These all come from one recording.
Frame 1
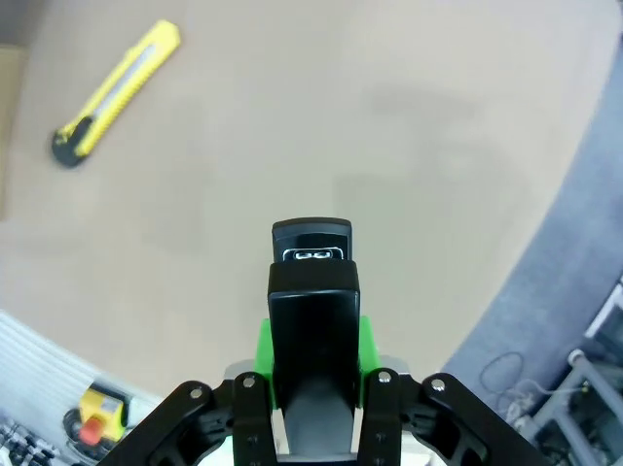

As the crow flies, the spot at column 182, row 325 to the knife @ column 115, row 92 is 21.0 cm.
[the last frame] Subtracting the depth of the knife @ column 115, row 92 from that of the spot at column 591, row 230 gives 95.2 cm.
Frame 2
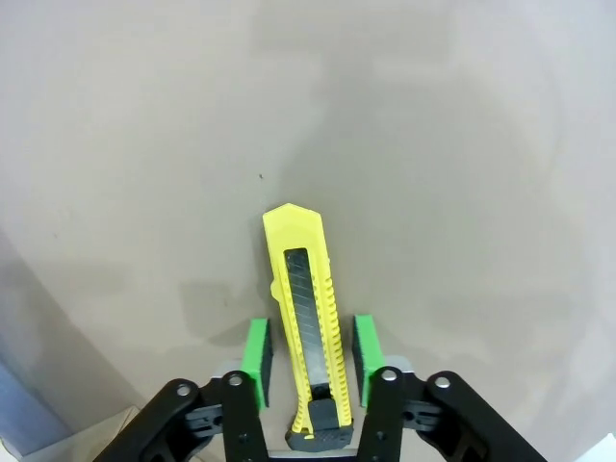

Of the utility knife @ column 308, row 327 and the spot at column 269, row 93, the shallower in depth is the spot at column 269, row 93.
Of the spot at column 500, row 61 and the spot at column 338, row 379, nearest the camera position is the spot at column 500, row 61.
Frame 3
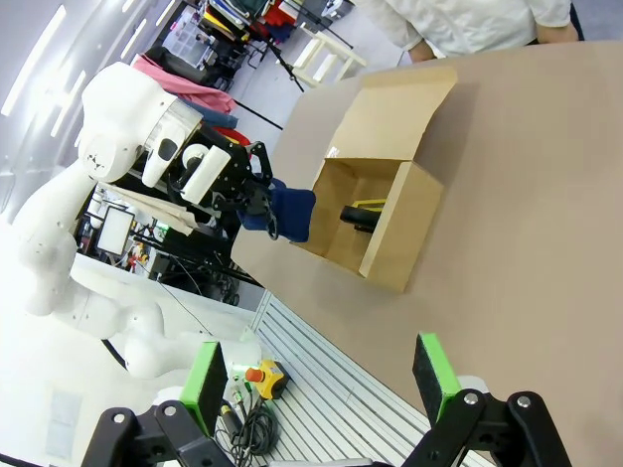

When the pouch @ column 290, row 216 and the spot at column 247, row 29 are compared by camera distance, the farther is the spot at column 247, row 29.
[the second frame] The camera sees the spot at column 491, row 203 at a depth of 13.9 cm.
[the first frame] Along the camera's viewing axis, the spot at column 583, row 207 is 114.0 cm out.
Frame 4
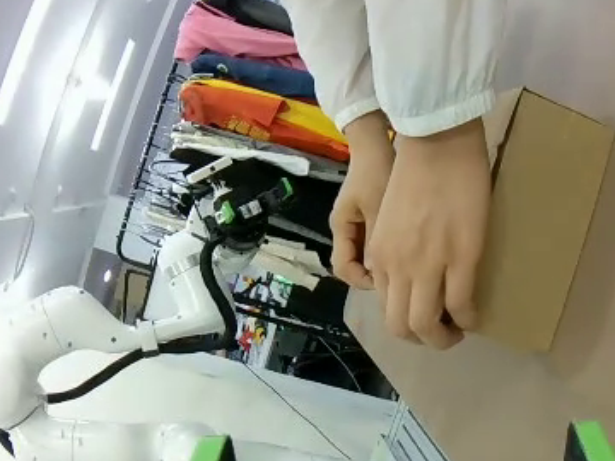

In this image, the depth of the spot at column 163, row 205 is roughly 227.8 cm.
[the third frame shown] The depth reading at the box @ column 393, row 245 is 50.5 cm.
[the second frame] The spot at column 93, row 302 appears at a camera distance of 15.6 cm.
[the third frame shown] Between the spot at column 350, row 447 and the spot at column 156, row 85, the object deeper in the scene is the spot at column 350, row 447.
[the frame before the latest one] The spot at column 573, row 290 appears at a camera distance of 32.5 cm.
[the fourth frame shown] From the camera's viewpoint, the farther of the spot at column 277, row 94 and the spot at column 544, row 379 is the spot at column 277, row 94.
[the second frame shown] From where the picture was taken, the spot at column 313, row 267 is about 14.0 cm away.
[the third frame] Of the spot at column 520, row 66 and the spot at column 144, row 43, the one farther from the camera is the spot at column 144, row 43.
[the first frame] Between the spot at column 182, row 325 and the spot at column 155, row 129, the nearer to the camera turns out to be the spot at column 155, row 129.
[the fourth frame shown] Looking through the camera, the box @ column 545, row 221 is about 42.7 cm away.
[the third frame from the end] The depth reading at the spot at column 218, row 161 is 13.4 cm.
